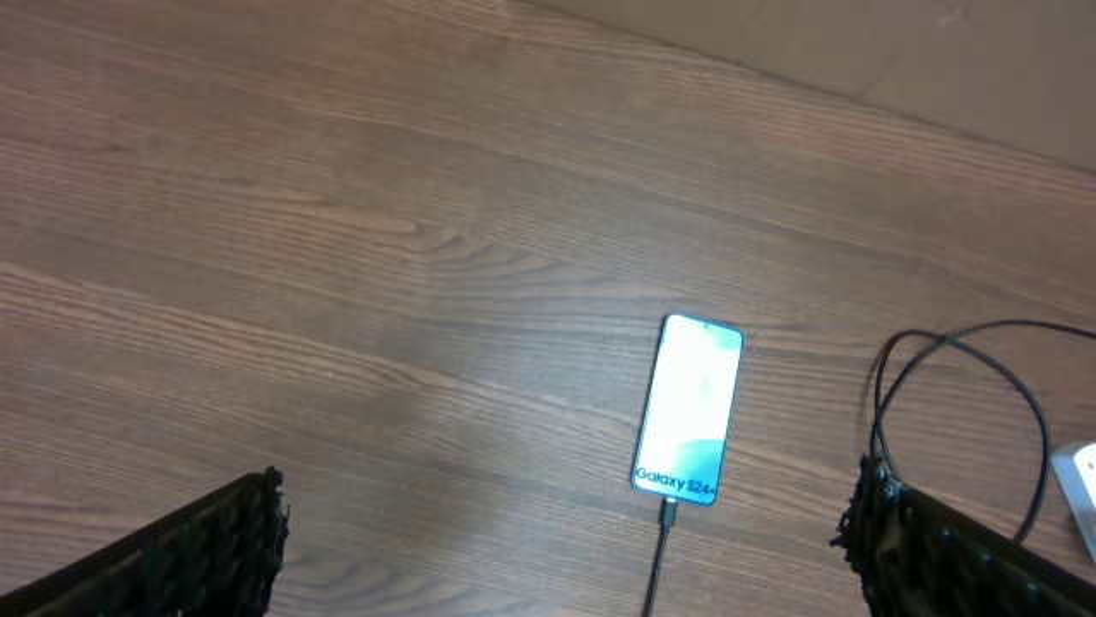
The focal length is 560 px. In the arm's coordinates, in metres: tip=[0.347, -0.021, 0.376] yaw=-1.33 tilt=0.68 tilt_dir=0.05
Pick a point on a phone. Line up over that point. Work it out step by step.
Phone: at (689, 408)
Going straight down, the gripper lands at: (476, 444)
Error right in the picture ~ 0.185 m
Error up in the picture ~ 0.031 m
Picture right, in the arm's axes = (cos(yaw), sin(yaw)) = (cos(-1.33), sin(-1.33)) = (0.238, -0.971)
Picture up, in the arm's axes = (-sin(yaw), cos(yaw)) = (0.971, 0.238)
Move = error right * picture right + error up * picture up = 0.185 * (0.238, -0.971) + 0.031 * (0.971, 0.238) = (0.074, -0.172) m
New position = tip + move = (0.347, -0.021) + (0.074, -0.172) = (0.421, -0.193) m
Distance to move = sqrt(0.074**2 + (-0.172)**2) = 0.187 m
Lined up to begin with (within 0.02 m)? 0.187 >= 0.02, so no
